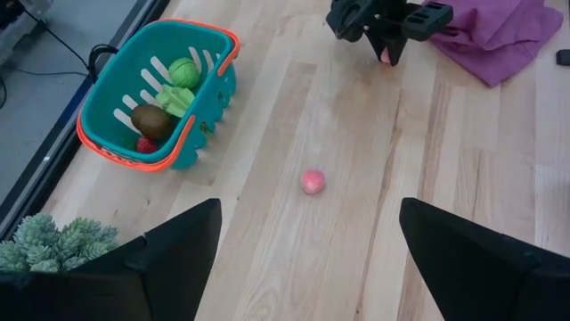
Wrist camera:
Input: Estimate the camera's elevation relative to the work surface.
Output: around 39.1 centimeters
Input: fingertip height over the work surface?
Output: around 28.2 centimeters
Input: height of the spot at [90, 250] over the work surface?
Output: around 10.0 centimeters
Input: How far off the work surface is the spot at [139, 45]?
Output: around 8.9 centimeters
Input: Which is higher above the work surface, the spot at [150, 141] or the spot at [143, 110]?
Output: the spot at [143, 110]
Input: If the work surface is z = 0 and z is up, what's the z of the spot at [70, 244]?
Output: around 10.9 centimeters
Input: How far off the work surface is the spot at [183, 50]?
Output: around 4.6 centimeters
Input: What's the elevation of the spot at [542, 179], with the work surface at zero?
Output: around 0.0 centimeters
